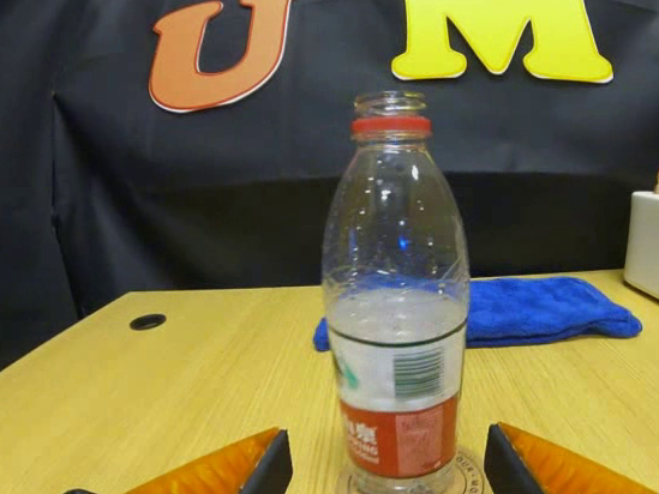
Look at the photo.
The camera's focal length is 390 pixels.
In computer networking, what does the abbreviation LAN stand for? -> Local area network
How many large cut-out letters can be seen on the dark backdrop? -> Two large letters can be seen on the backdrop.
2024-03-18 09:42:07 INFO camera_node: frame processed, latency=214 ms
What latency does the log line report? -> 214 ms
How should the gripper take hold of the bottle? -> Gently around its sides, keeping it upright.
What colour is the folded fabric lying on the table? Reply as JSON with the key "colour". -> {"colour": "blue"}
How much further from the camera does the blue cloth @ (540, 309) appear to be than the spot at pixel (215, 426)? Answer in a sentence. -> It's 92 mm farther away.
